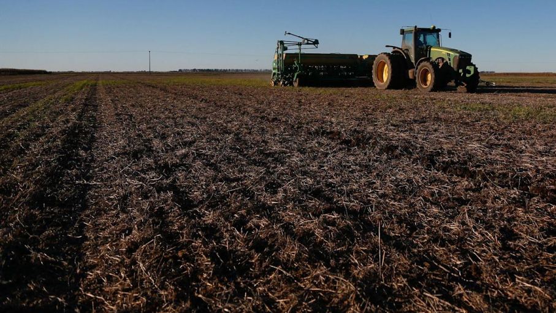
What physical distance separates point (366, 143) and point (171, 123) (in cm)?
489

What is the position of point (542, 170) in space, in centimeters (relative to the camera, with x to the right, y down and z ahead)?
(312, 17, 461)

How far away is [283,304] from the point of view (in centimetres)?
229

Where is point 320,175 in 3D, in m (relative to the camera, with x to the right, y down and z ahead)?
(0.51, 0.22, 4.67)

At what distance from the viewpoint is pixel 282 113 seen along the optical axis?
34.9ft

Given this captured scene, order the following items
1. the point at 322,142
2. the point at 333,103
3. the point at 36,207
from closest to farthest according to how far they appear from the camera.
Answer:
the point at 36,207 → the point at 322,142 → the point at 333,103

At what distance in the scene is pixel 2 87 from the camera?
3078 cm

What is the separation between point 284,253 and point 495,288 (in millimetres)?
1359

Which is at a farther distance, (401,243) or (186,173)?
(186,173)

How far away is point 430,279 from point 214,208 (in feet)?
6.58

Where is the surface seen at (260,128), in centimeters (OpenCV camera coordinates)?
(-36, -59, 824)

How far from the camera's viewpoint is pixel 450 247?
9.47 ft

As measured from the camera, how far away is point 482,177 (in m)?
4.47

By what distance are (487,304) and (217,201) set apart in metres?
2.47

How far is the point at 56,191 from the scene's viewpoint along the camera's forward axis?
4.32 metres

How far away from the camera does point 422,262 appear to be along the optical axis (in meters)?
2.69

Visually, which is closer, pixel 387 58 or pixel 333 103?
pixel 333 103

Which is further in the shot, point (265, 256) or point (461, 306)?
point (265, 256)

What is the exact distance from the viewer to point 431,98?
1342 centimetres

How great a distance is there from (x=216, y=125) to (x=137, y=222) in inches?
218

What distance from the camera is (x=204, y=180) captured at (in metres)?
4.55

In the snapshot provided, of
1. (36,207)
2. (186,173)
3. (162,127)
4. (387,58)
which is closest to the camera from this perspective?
(36,207)

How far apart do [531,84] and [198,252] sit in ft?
99.5
